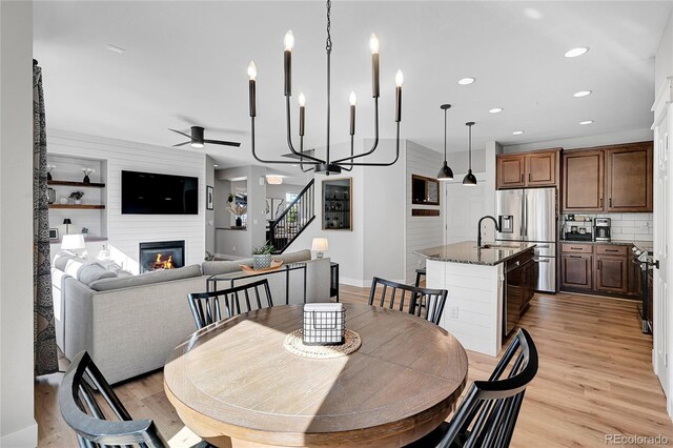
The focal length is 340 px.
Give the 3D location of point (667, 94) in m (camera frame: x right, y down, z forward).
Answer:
(2.25, -0.88, 2.31)

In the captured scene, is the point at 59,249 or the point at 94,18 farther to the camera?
the point at 59,249

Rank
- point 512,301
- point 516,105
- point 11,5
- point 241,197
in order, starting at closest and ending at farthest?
1. point 11,5
2. point 512,301
3. point 516,105
4. point 241,197

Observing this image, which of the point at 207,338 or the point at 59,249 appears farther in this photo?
the point at 59,249

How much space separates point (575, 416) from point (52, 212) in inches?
295

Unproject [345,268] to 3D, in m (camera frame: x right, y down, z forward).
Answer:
(0.17, 0.84, 6.36)

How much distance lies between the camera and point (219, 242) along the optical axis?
9875mm

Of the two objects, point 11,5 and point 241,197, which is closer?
point 11,5

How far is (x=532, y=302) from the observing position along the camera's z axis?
503 centimetres

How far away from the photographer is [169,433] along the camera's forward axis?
6.59 ft

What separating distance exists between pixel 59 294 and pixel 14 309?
143 cm

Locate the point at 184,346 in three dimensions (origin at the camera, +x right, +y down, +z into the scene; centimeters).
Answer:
(-62, 50, 139)

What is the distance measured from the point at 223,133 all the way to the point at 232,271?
128 inches

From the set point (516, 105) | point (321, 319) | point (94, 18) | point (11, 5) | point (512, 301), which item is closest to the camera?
point (321, 319)

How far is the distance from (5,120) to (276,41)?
6.06 feet

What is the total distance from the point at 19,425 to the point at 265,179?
312 inches

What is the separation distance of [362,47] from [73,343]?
3.43 m

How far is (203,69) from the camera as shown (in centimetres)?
329

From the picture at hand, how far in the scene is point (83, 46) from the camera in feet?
9.37

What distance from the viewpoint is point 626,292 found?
502 cm

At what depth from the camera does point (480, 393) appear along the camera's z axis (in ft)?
2.69

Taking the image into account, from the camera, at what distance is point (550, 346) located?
3332 millimetres

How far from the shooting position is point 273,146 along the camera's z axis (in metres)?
6.88
